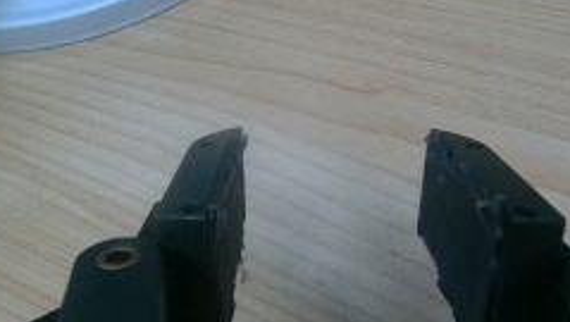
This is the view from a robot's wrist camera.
Q1. Now find how far point [447, 263] is from point [244, 273].
(1) 36 millimetres (2) 67 millimetres
A1. (2)

Q2. How far from the camera would you say point [244, 273] is?
(1) 143 millimetres (2) 88 millimetres
A2. (1)

Q3. From this vantage point, how far off is point [423, 15]?
(1) 286 millimetres (2) 192 millimetres
A3. (2)

Q4. How far do you reckon point [425, 44] is from point [72, 237]?
(1) 38 millimetres (2) 250 millimetres (3) 72 millimetres (4) 134 millimetres
A4. (4)

Q5. What's the depth of point [461, 103] in this frame?
(1) 166 millimetres (2) 337 millimetres
A5. (1)

Q6. Answer this for the image: point [447, 263] closer to the camera than point [554, 46]?
(1) Yes (2) No
A6. (1)

Q7. Estimate the distance from the camera to point [425, 44].
(1) 184 millimetres (2) 290 millimetres
A7. (1)

